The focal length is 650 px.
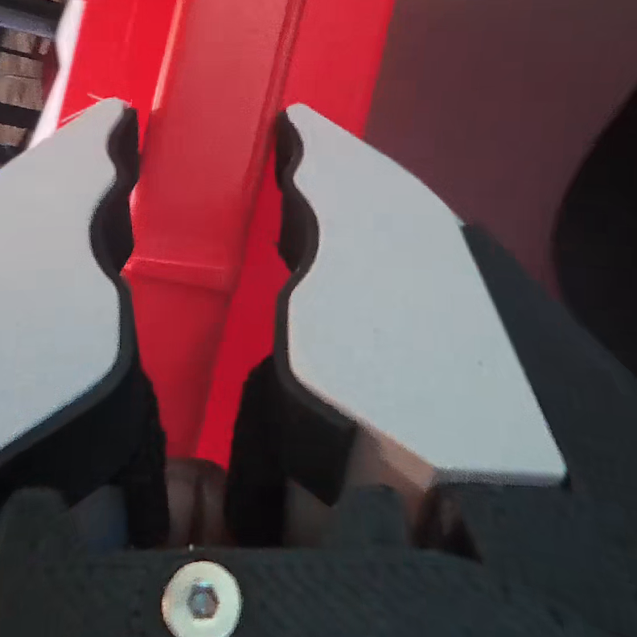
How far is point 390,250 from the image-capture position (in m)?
0.09

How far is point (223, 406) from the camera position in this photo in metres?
0.16

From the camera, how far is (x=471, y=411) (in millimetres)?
76

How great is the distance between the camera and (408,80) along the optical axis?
0.27 meters

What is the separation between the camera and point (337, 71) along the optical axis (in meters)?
0.14

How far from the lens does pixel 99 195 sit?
0.305 ft

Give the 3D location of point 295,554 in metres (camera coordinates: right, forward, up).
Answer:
(-0.003, 0.059, -0.018)

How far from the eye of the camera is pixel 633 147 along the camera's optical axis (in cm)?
18.7

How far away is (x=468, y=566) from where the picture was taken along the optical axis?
6.1 centimetres

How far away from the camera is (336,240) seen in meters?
0.09
